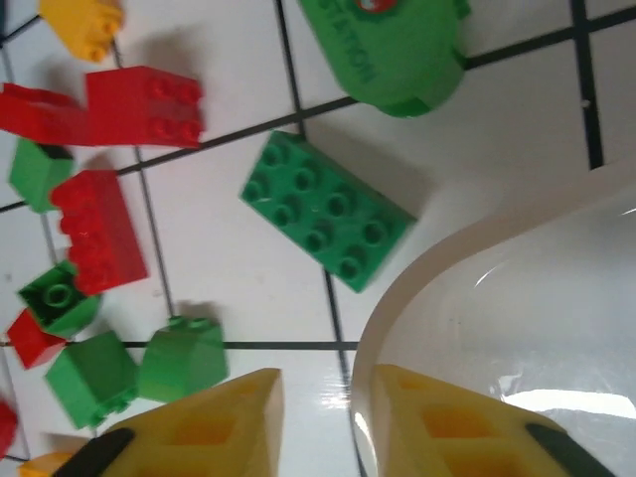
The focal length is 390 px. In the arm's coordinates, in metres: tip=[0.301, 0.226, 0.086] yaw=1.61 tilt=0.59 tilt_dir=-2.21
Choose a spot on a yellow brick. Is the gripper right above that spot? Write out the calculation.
Yellow brick: at (86, 25)
Where the gripper would land: (400, 317)
Gap right in the picture ≈ -0.151 m
Gap up in the picture ≈ 0.132 m
Picture right, in the arm's axes = (cos(yaw), sin(yaw)) = (cos(1.61), sin(1.61)) = (-0.039, 0.999)
Picture up, in the arm's axes = (-sin(yaw), cos(yaw)) = (-0.999, -0.039)
Move = gap right × picture right + gap up × picture up = -0.151 × (-0.039, 0.999) + 0.132 × (-0.999, -0.039) = (-0.126, -0.156) m
New position = tip + move = (0.301, 0.226) + (-0.126, -0.156) = (0.175, 0.070) m
Length of the move = √((-0.126)² + (-0.156)²) = 0.201 m
Lined up (within 0.02 m)? 0.201 ≥ 0.02, so no
